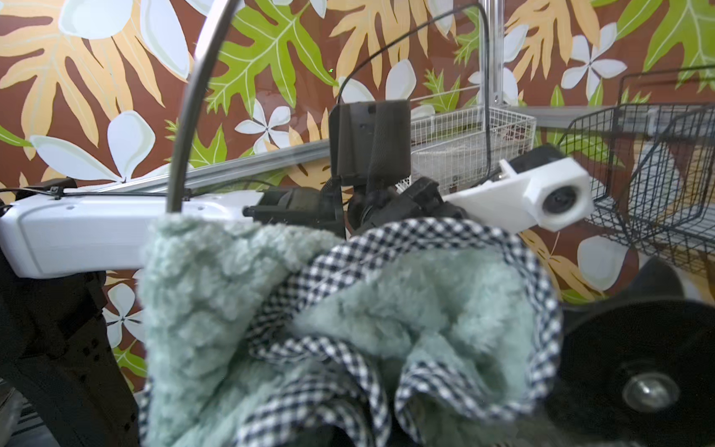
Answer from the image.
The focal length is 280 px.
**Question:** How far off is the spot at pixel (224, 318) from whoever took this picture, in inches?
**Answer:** 2.6in

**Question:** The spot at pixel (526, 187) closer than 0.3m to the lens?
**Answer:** Yes

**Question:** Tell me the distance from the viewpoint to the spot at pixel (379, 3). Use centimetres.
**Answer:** 54.0cm

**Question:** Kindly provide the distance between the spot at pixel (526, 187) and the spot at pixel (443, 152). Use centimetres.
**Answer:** 35.7cm

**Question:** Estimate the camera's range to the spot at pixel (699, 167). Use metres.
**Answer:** 0.336m

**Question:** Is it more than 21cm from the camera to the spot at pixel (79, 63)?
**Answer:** Yes

